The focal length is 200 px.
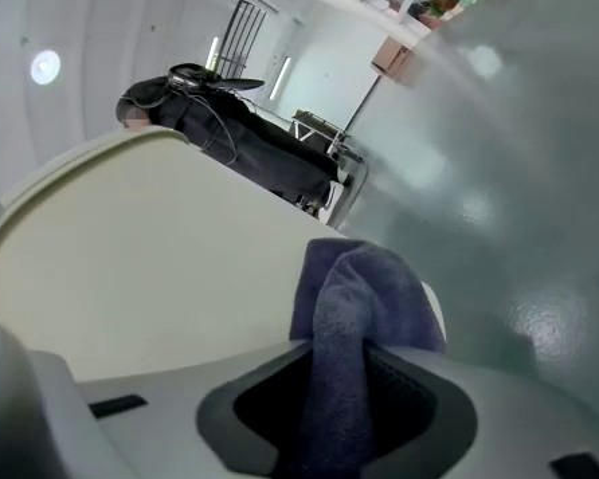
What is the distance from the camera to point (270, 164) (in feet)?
3.57

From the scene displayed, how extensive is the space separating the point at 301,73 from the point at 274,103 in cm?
109.3

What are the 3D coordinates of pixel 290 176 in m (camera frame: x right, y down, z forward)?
(-0.054, -0.351, 1.110)

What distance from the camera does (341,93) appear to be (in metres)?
4.44

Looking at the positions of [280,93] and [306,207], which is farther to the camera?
[280,93]

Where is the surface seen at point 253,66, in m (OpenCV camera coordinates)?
(-1.189, -3.872, 3.793)

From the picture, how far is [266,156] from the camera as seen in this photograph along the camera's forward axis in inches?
42.57

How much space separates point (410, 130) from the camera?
56.2 cm

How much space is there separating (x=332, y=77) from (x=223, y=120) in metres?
4.87

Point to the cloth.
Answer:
(363, 287)

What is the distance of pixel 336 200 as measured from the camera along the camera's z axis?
1125 mm

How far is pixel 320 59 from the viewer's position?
4055 mm

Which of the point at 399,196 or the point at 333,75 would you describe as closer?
the point at 399,196

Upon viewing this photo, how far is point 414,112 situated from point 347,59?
5159mm

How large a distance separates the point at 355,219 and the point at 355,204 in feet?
0.41

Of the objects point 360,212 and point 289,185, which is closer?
point 360,212

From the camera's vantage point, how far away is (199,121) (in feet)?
3.19

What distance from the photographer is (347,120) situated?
189.65 inches
